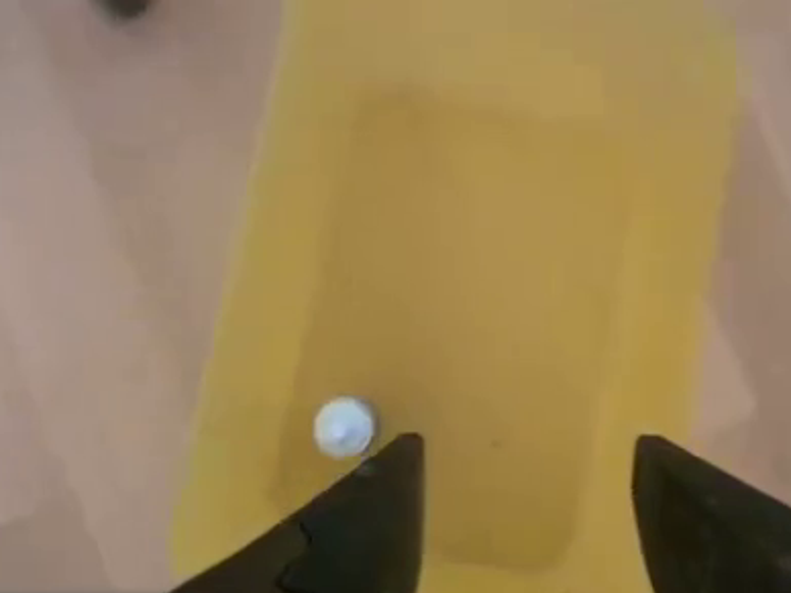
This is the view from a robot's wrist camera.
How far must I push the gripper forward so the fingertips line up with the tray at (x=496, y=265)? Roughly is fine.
0.14 meters more.
